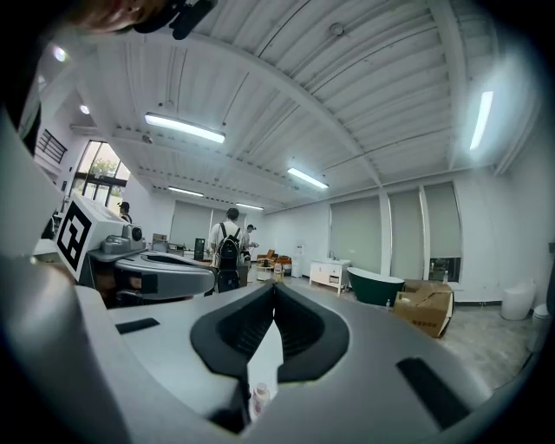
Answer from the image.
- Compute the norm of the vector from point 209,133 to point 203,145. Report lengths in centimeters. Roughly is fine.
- 92 cm
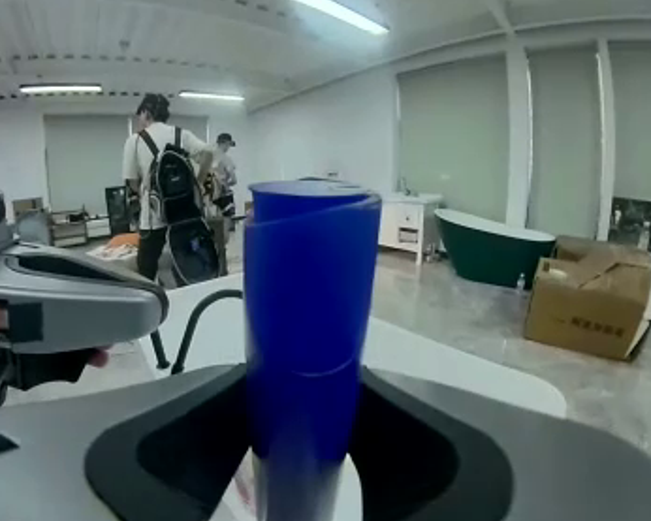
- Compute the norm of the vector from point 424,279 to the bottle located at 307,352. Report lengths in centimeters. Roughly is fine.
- 326 cm
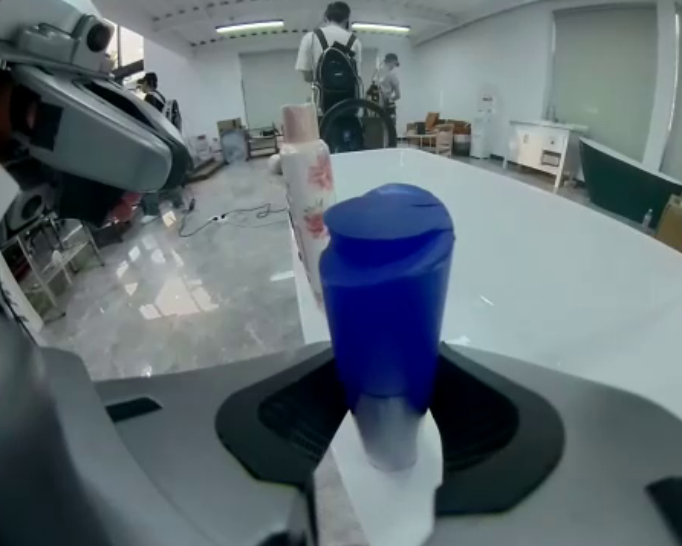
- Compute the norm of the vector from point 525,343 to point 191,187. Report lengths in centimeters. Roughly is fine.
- 457 cm
